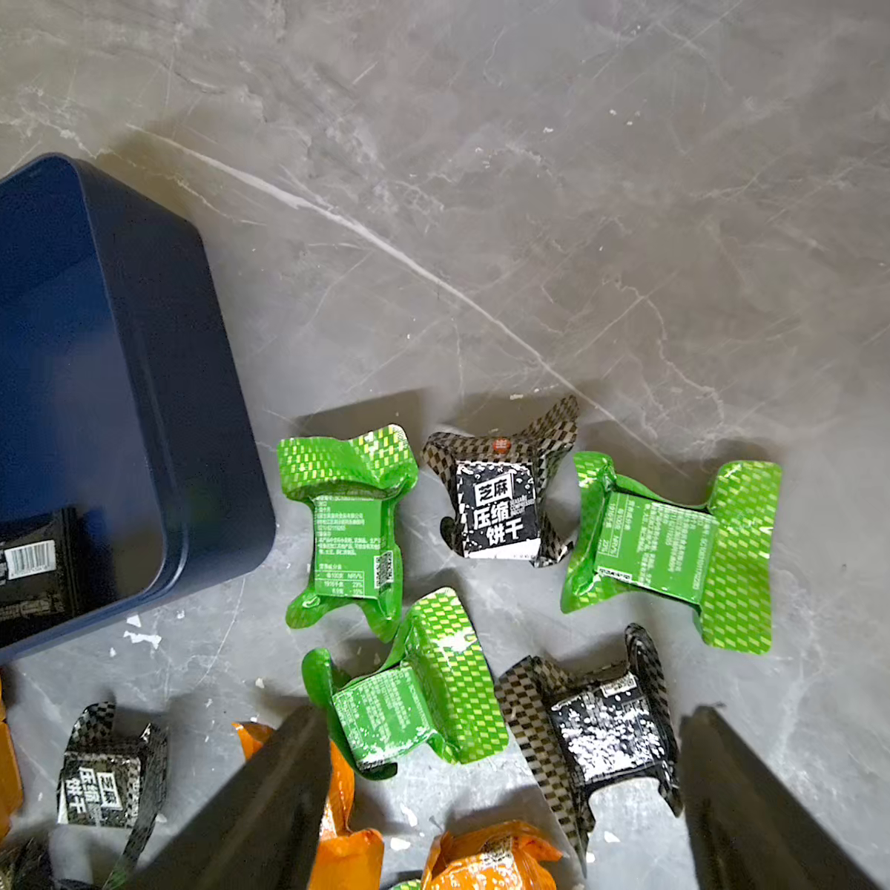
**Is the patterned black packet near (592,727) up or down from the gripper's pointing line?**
Down.

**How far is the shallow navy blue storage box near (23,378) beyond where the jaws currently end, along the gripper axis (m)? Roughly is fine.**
0.21 meters.

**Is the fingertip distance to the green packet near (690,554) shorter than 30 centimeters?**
Yes.

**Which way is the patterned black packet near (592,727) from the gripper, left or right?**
Right.

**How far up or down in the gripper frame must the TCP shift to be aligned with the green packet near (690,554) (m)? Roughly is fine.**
0.03 meters down.

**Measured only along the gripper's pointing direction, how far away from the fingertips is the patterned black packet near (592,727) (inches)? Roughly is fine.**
3 inches.

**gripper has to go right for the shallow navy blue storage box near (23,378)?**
No.

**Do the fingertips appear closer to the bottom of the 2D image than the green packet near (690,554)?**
Yes.

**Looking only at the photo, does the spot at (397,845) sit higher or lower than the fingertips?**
Lower.

